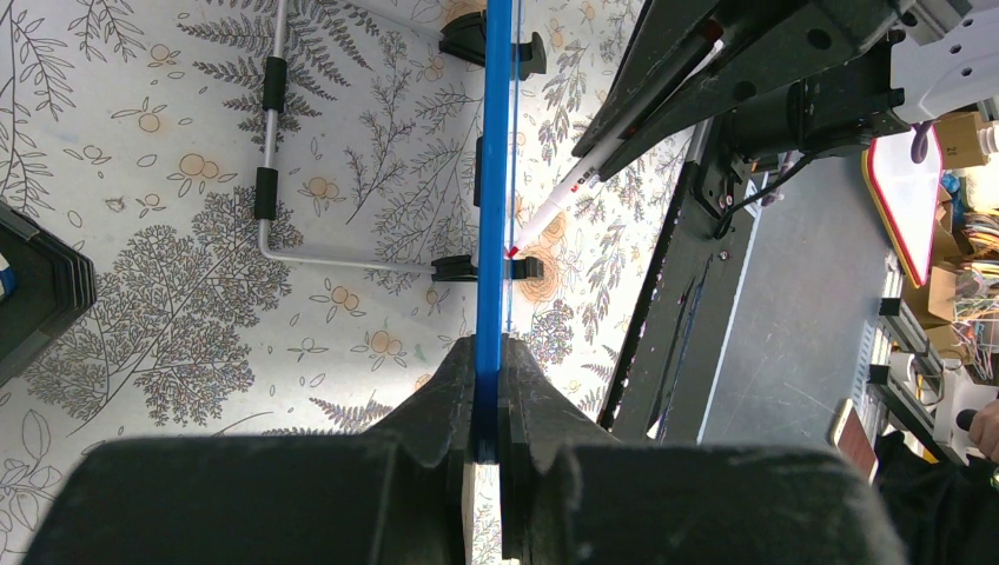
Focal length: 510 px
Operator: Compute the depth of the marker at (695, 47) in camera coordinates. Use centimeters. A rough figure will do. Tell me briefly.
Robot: Close to 19 centimeters.
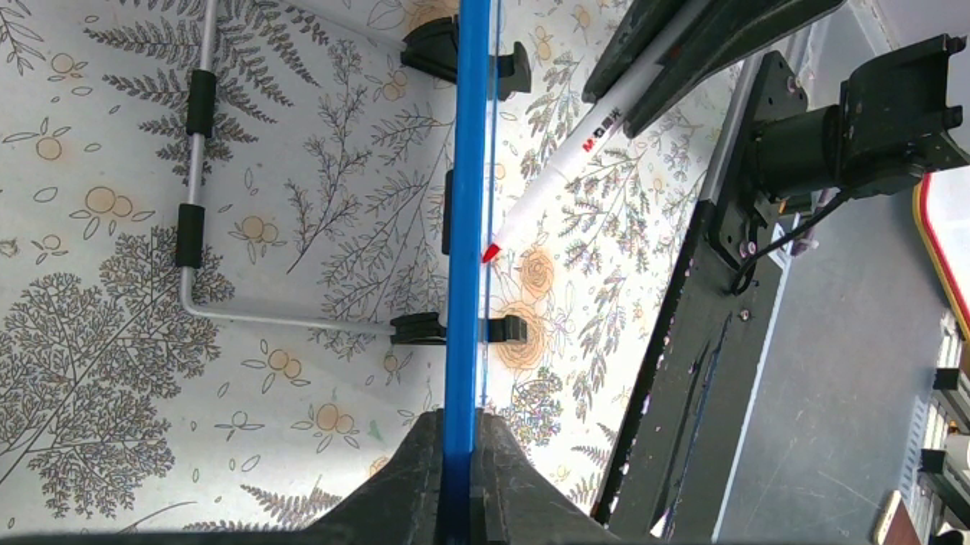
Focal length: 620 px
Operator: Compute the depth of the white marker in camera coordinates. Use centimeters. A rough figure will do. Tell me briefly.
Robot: Close to 18 centimeters.
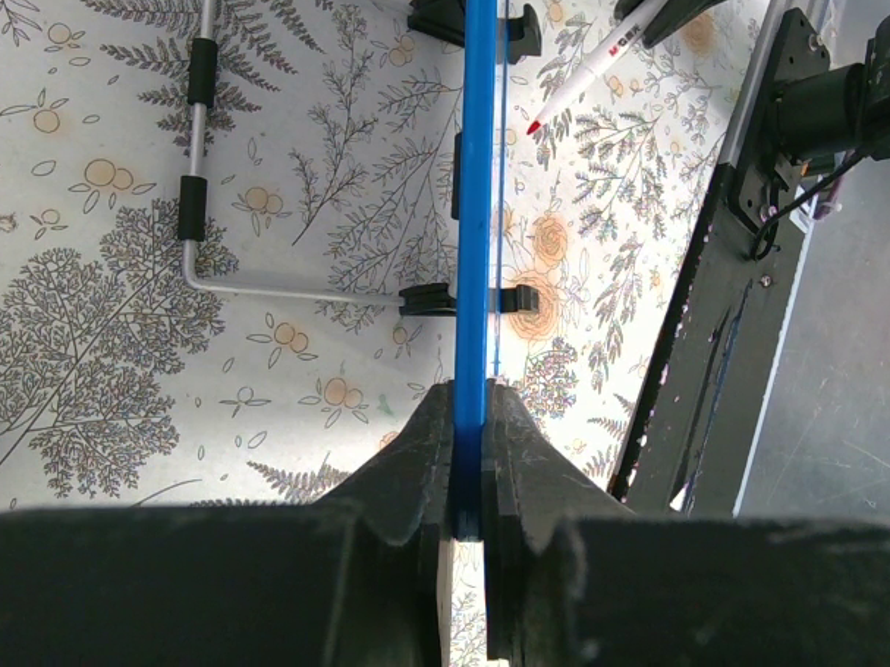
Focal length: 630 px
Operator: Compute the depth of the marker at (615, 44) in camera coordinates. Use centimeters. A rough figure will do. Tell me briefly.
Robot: Close to 25 centimeters.
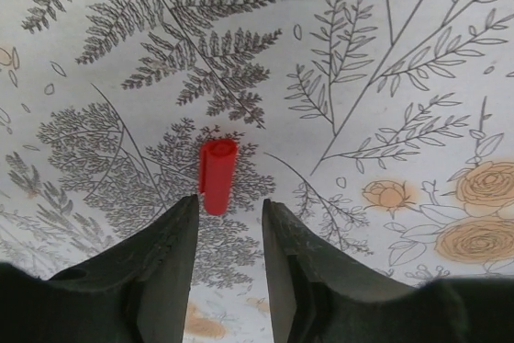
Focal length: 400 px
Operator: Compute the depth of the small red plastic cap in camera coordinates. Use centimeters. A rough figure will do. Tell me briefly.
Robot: Close to 15 centimeters.
